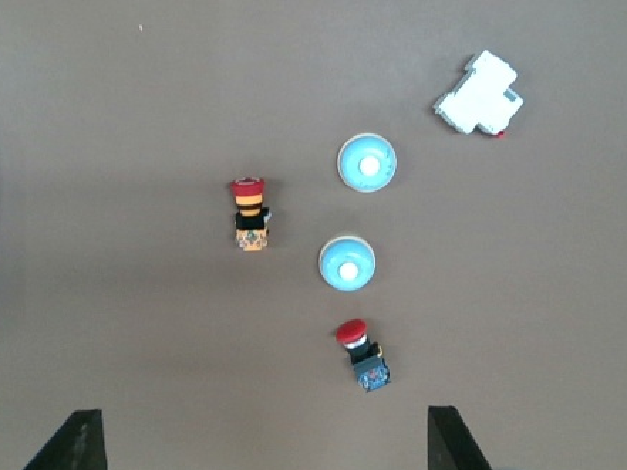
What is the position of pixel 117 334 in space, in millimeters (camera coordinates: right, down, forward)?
(-237, 120, 662)

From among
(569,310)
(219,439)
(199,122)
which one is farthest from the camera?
(219,439)

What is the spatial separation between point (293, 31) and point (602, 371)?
1.755 feet

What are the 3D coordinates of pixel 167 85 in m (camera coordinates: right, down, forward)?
(-0.161, -0.164, 0.596)

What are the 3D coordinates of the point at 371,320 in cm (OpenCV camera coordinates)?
(6.8, 10.0, 65.4)

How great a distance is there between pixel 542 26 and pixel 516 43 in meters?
0.03

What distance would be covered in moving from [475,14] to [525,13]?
5.2 centimetres

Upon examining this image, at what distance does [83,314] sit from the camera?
2.153 ft

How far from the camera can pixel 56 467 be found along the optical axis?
0.12 meters

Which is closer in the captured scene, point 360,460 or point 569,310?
point 569,310

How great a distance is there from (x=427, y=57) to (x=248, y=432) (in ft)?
1.62

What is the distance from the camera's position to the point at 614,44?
580 millimetres

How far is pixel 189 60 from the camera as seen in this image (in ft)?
1.94

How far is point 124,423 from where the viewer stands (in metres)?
0.69

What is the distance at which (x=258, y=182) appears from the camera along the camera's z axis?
1.955 feet

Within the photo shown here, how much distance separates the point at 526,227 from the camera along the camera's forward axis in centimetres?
62.7

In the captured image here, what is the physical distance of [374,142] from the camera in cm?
58.6

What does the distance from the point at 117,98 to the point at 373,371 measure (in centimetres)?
42.2

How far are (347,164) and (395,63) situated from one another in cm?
12.1

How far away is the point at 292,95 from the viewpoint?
1.961 ft

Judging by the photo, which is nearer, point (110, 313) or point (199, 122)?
point (199, 122)

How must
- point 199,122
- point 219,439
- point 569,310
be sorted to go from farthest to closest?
point 219,439
point 569,310
point 199,122

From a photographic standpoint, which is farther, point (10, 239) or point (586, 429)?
point (586, 429)
